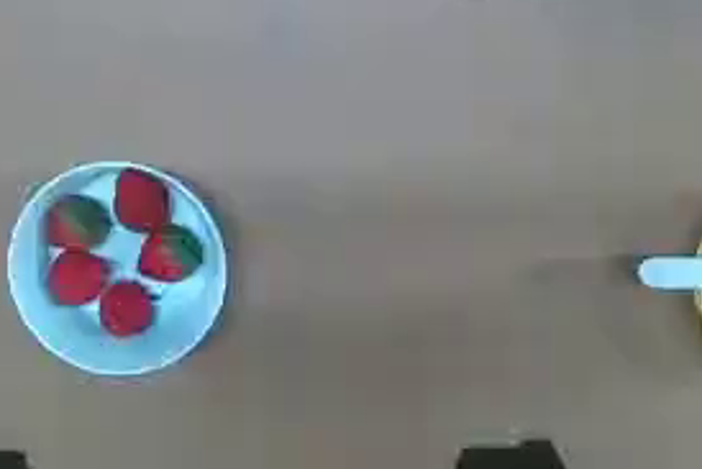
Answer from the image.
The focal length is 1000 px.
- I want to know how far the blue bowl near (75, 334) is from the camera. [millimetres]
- approximately 558mm
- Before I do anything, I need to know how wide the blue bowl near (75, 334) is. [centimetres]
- approximately 12.0cm
